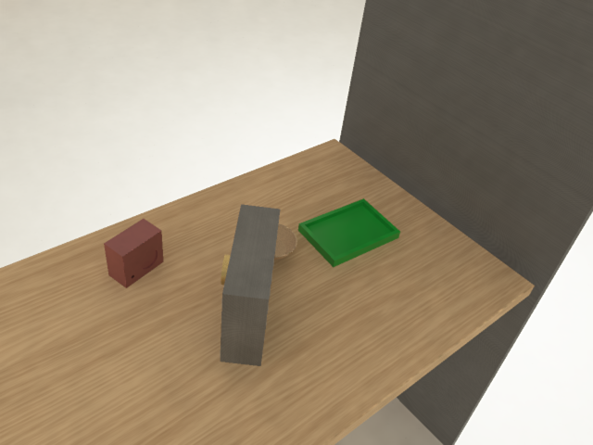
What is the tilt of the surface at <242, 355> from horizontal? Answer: 90°
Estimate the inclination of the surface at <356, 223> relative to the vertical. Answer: 90°
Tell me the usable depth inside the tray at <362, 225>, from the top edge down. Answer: 1.0 cm
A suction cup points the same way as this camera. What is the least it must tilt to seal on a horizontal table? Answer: 48°
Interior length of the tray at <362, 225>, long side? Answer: 14.5 cm
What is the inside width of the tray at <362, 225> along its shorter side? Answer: 9.5 cm
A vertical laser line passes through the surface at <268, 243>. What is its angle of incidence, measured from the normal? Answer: 0°
